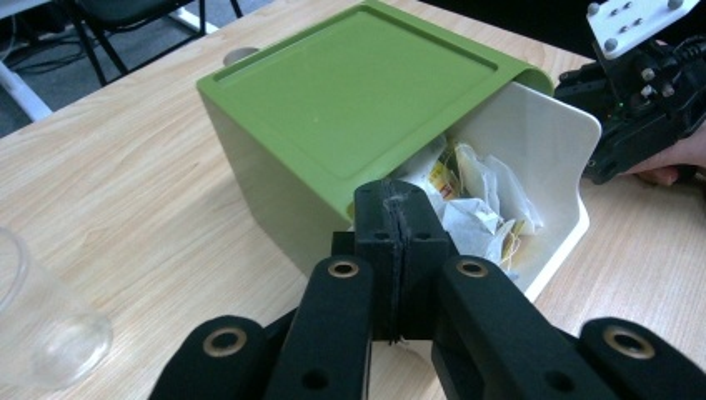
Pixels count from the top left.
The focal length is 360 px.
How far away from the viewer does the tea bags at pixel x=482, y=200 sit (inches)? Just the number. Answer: 8.2
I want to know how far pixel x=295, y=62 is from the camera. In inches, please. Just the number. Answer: 8.2
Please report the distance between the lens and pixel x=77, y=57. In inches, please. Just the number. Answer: 60.9
